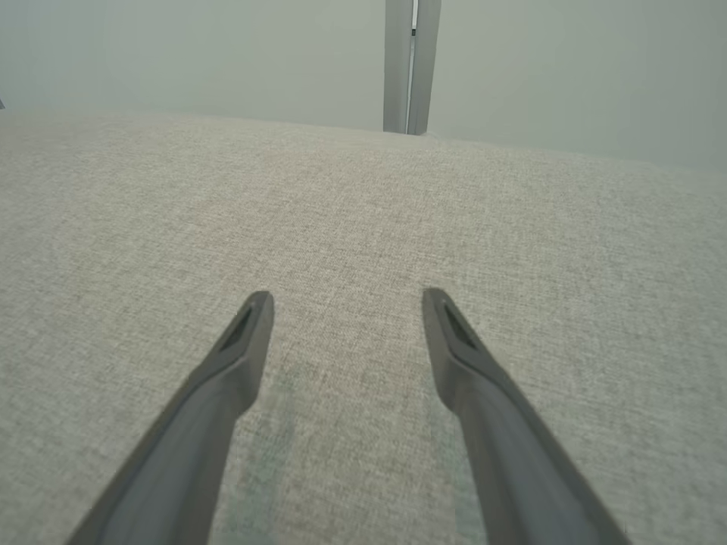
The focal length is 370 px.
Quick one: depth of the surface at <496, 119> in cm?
56.9

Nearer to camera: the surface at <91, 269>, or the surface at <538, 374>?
surface at <538, 374>

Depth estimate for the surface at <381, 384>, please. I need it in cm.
12.1

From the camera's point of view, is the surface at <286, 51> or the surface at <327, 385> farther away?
surface at <286, 51>

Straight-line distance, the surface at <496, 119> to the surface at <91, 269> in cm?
56.7

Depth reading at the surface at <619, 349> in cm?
13.4

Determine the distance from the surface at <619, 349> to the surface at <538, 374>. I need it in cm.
3.3

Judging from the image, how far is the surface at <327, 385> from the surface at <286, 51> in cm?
61.1

